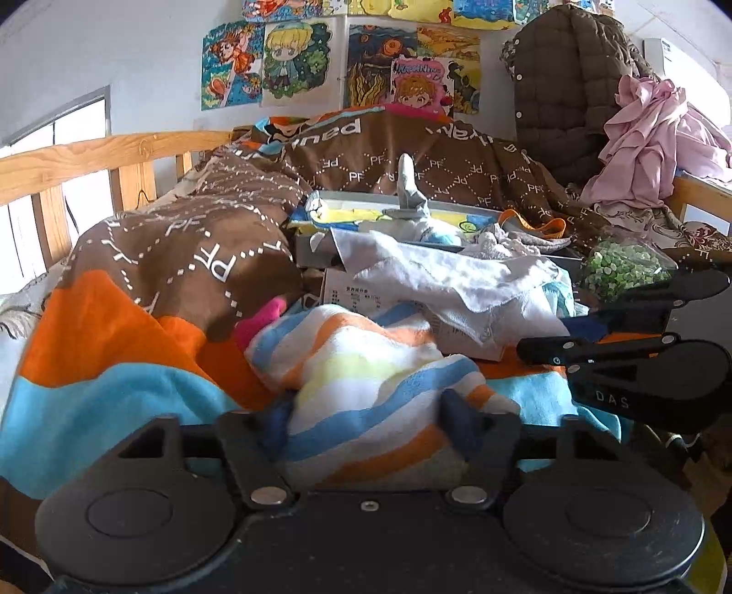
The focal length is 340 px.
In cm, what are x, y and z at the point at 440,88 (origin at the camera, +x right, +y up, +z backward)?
(26.5, 85.8, -106.9)

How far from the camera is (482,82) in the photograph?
1.060 metres

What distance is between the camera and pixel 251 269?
0.257 m

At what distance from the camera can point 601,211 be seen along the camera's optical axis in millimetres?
594

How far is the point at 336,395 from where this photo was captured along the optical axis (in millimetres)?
124

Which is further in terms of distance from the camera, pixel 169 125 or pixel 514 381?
pixel 169 125

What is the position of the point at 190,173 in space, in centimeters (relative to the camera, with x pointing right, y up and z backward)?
(-39.9, 31.5, -63.7)

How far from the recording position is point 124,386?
11.8cm

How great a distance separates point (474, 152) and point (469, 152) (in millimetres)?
15

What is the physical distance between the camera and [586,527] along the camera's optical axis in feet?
0.142

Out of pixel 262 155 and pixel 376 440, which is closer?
pixel 376 440

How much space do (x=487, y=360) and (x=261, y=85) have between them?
129.3cm

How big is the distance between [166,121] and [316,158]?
2.932 ft

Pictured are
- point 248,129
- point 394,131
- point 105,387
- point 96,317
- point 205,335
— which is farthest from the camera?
point 248,129

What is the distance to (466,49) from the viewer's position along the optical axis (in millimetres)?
987

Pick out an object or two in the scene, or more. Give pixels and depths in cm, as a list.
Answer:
- striped towel (361, 364): 13.7 cm

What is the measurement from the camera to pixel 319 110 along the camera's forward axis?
1.091 meters
